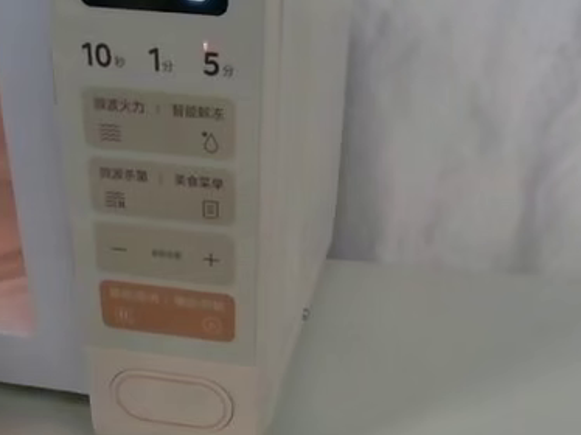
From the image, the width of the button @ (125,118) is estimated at 2 centimeters.
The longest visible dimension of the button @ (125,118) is 6 centimeters.
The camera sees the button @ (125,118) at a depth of 23 centimeters.
